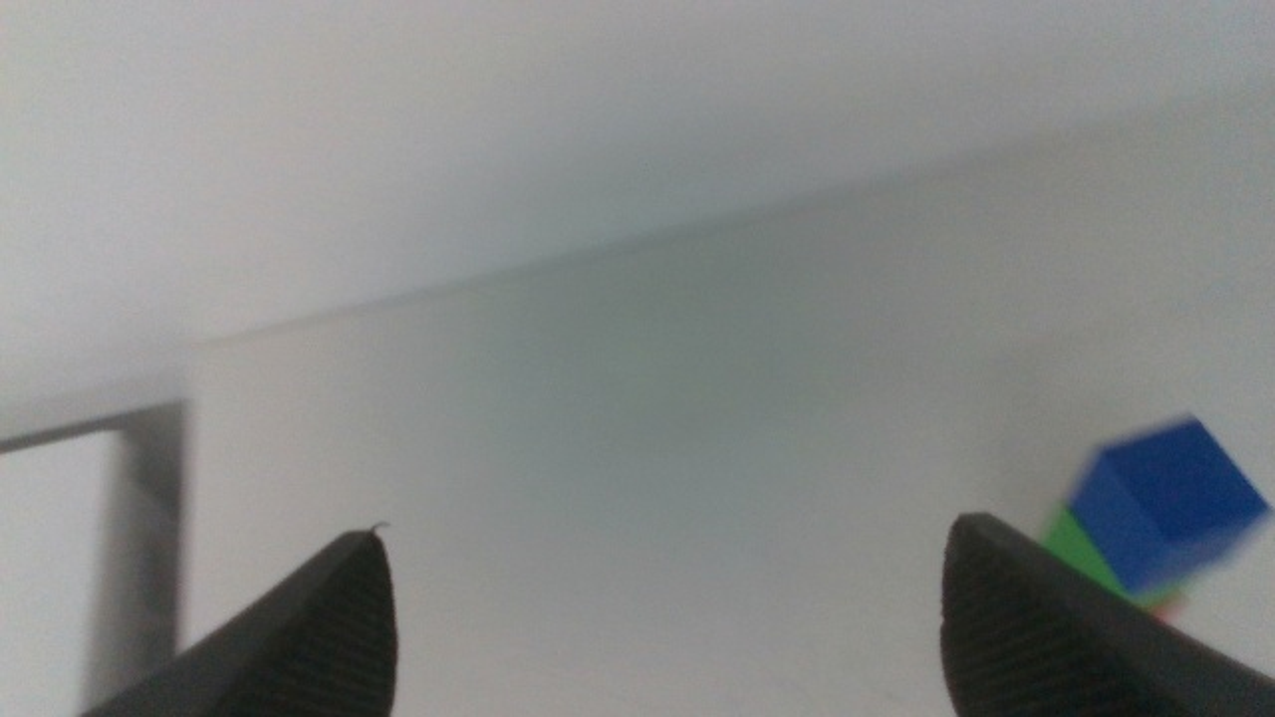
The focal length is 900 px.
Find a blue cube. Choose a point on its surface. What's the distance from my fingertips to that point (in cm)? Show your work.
Where the fingertips would meet: pixel (666, 593), depth ≈ 11.9 cm
Blue cube: pixel (1172, 496), depth ≈ 37.8 cm
Ahead = object depth - fingertip depth = 37.8 - 11.9 = 25.9 cm
Right of the fingertips ≈ 21.9 cm
Down from the fingertips ≈ 2.7 cm
Straight-line distance = sqrt(ahead^2 + right^2 + down^2) = sqrt(25.9^2 + 21.9^2 + 2.7^2) = 34.0 cm
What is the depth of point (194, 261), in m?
0.605
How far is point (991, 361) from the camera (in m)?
0.598
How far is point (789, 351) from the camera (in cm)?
61.9
